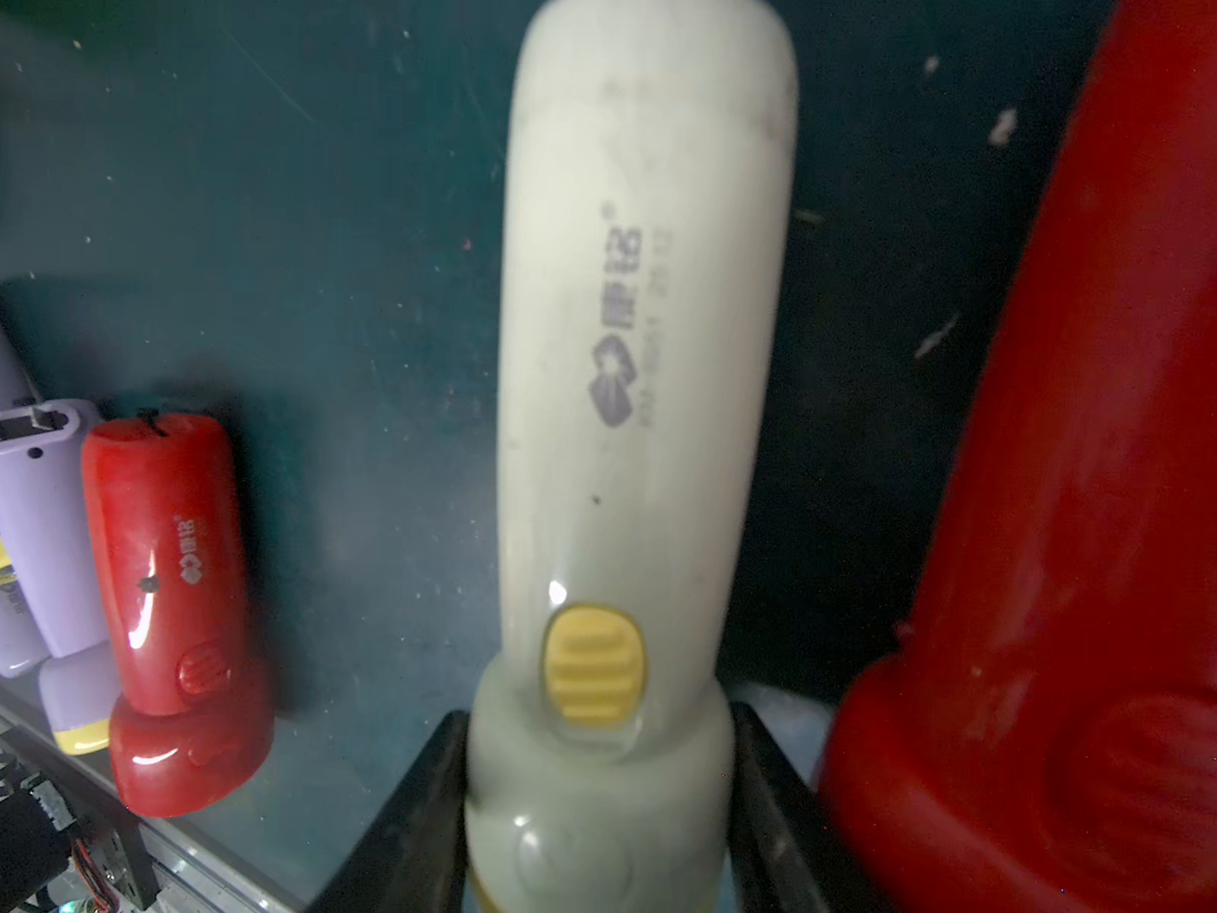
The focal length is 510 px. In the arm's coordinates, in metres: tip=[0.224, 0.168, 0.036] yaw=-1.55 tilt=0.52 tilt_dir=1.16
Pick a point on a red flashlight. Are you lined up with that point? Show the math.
Red flashlight: at (1107, 554)
Spot straight below the gripper: (593, 737)
Error right in the picture: about 0.060 m
Error up in the picture: about 0.052 m
Picture right, in the arm's axes = (cos(yaw), sin(yaw)) = (cos(-1.55), sin(-1.55)) = (0.021, -1.000)
Picture up, in the arm's axes = (-sin(yaw), cos(yaw)) = (1.000, 0.021)
Move = error right * picture right + error up * picture up = 0.060 * (0.021, -1.000) + 0.052 * (1.000, 0.021) = (0.053, -0.059) m
Goal = tip + move = (0.224, 0.168) + (0.053, -0.059) = (0.277, 0.109) m
Distance to move = sqrt(0.053^2 + (-0.059)^2) = 0.079 m
Lined up (within 0.02 m)? 0.079 >= 0.02, so no
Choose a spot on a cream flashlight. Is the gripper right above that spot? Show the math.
Cream flashlight: at (639, 356)
Spot straight below the gripper: (593, 737)
Error right in the picture: about 0.014 m
Error up in the picture: about 0.068 m
Picture right, in the arm's axes = (cos(yaw), sin(yaw)) = (cos(-1.55), sin(-1.55)) = (0.021, -1.000)
Picture up, in the arm's axes = (-sin(yaw), cos(yaw)) = (1.000, 0.021)
Move = error right * picture right + error up * picture up = 0.014 * (0.021, -1.000) + 0.068 * (1.000, 0.021) = (0.068, -0.013) m
Goal = tip + move = (0.224, 0.168) + (0.068, -0.013) = (0.292, 0.155) m
Distance to move = sqrt(0.068^2 + (-0.013)^2) = 0.069 m
Lined up (within 0.02 m)? 0.069 >= 0.02, so no
